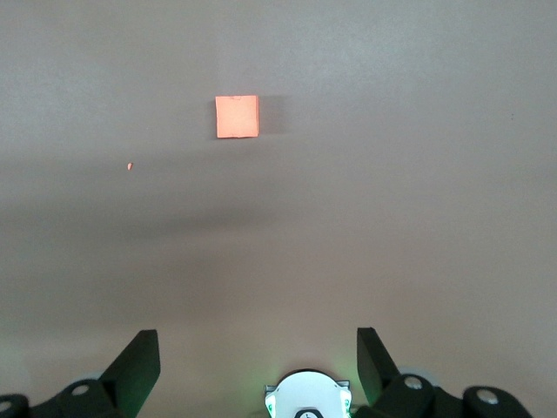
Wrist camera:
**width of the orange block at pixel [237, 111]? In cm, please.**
6.2 cm

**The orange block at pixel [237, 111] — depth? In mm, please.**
506 mm

